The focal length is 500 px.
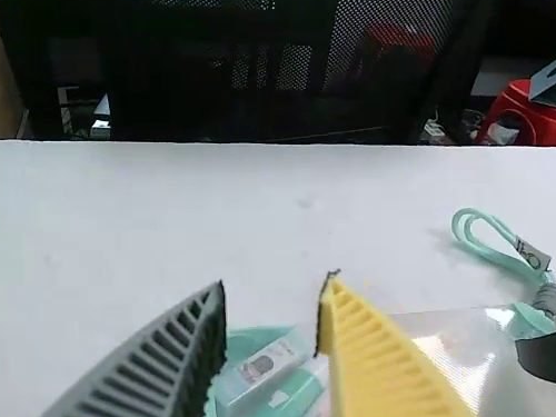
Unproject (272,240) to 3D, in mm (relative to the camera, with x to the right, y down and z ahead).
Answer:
(-4, 24, 379)

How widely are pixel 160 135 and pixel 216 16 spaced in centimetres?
19.8

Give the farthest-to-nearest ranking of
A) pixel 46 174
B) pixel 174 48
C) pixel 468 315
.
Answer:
pixel 174 48 > pixel 46 174 > pixel 468 315

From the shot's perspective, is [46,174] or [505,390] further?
[46,174]

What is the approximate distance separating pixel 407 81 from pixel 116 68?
1.206 ft

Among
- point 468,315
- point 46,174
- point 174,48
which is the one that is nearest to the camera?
point 468,315

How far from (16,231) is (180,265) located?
121mm

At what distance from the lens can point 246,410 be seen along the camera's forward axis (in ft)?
0.803

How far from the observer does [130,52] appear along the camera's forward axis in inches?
22.78

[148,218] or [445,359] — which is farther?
[148,218]

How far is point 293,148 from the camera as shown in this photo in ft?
1.621

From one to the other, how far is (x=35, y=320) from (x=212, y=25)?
14.80 inches

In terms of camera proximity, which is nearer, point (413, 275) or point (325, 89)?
point (413, 275)

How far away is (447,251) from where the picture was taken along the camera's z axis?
15.64 inches

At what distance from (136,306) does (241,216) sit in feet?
0.389

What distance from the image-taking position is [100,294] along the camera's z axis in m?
0.316

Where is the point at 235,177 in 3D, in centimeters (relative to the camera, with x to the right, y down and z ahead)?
(-3.8, -2.8, 44.1)

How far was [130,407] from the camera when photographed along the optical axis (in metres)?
0.087

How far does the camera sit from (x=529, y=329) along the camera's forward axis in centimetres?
31.7

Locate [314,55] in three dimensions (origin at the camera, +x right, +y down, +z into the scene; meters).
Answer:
(0.042, -0.181, 0.590)

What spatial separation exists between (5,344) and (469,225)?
34.3 centimetres

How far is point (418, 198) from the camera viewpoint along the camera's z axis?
0.452 metres

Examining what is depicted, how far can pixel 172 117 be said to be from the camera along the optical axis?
652 mm
